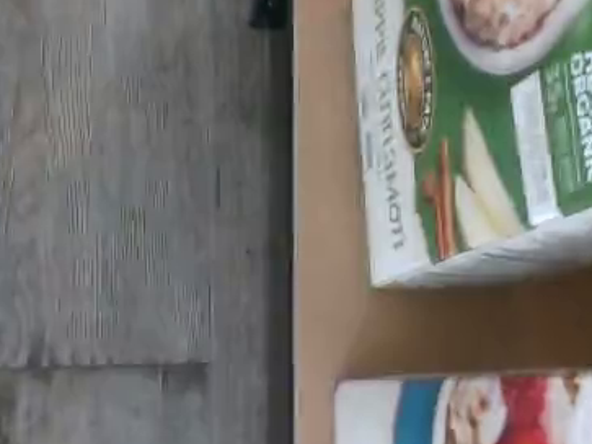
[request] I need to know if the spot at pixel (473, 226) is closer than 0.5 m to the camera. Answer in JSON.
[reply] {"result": true}
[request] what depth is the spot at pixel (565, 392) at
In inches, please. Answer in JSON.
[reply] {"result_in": 8.8}
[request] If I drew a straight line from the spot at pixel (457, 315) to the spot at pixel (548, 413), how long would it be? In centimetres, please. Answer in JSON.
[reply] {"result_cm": 17.6}
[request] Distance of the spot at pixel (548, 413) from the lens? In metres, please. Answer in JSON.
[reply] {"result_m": 0.230}
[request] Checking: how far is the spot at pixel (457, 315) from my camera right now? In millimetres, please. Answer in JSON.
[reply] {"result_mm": 406}
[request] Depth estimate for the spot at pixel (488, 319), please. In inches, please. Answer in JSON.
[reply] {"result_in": 16.1}
